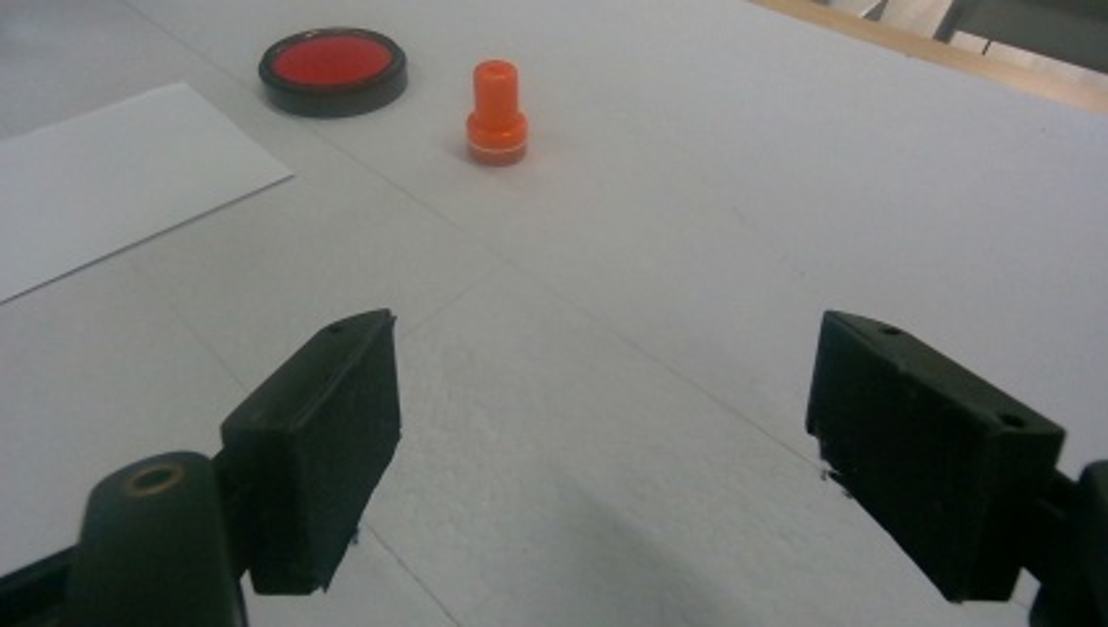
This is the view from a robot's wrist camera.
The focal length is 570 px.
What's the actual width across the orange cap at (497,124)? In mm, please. 18 millimeters
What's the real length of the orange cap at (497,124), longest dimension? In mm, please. 40 millimeters
